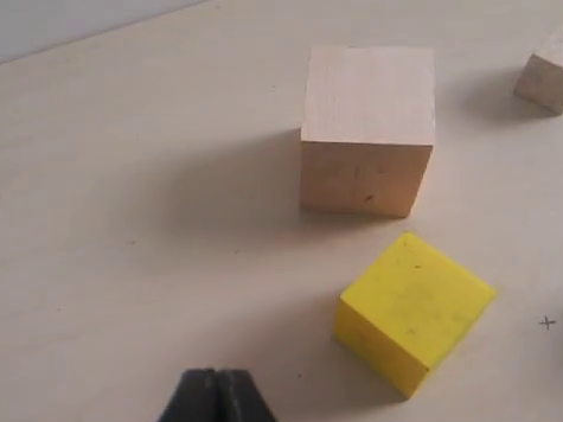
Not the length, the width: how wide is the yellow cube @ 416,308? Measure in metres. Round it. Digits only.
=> 0.06
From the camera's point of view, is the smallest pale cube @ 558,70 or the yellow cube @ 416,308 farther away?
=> smallest pale cube
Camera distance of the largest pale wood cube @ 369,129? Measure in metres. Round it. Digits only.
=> 0.35
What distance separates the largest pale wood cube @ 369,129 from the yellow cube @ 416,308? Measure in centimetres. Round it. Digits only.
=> 12
